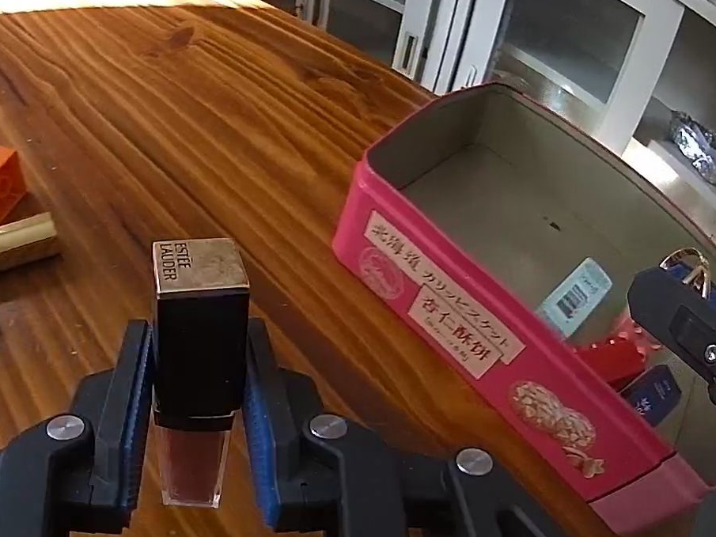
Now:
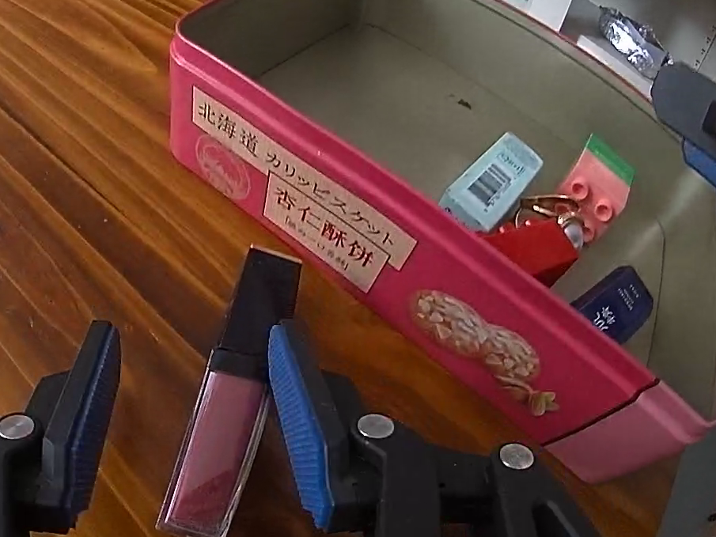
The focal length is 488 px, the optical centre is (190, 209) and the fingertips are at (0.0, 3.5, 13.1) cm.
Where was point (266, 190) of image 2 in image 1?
[416, 296]
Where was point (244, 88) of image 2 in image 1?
[409, 213]
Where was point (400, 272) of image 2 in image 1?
[508, 366]
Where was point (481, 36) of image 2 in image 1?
[574, 168]
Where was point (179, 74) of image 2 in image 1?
[360, 196]
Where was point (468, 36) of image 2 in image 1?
[563, 167]
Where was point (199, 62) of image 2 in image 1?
[378, 188]
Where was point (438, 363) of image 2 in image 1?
[521, 435]
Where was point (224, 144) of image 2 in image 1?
[388, 257]
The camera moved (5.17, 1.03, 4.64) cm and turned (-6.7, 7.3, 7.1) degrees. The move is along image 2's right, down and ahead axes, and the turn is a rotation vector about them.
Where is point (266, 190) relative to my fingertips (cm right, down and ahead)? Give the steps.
In image 1: (416, 296)
Lens distortion: too large to triangulate
Depth by eye ≈ 17.0 cm
Right of the camera = (x − centre x) × depth / focal length = (266 − 190) × 17.0 / 488 = 2.6 cm
Down from the camera = (y − centre y) × depth / focal length = (190 − 209) × 17.0 / 488 = -0.7 cm
From the fingertips = (right, down, depth) − fingertips = (2.6, -0.7, 17.0) − (0.0, 3.5, 13.1) = (2.6, -4.2, 3.9) cm
Would closing now pinch that exact spot? no
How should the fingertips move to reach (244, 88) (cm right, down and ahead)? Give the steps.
In image 1: (409, 213)
Lens distortion: too large to triangulate
Depth by eye ≈ 14.9 cm
Right of the camera = (x − centre x) × depth / focal length = (244 − 190) × 14.9 / 488 = 1.6 cm
Down from the camera = (y − centre y) × depth / focal length = (88 − 209) × 14.9 / 488 = -3.7 cm
From the fingertips = (right, down, depth) − fingertips = (1.6, -3.7, 14.9) − (0.0, 3.5, 13.1) = (1.6, -7.2, 1.8) cm
Would closing now pinch that exact spot? no
